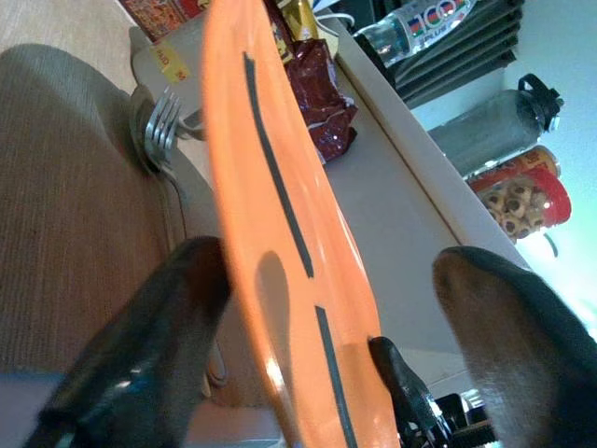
the fork located at [160, 126] camera distance: 9 in
camera range to pixel [196, 336]: 3 in
3D dist pixel [139, 310] to the fork located at [160, 126]: 8 in
more distant of pixel [417, 134] / pixel [199, 329]: pixel [417, 134]
camera depth of pixel [492, 297]: 3 in
distance from pixel [394, 134] to pixel [199, 329]: 20 in
more remote of pixel [139, 310] and pixel [118, 95]: pixel [118, 95]
pixel [394, 134] observed depth: 21 in
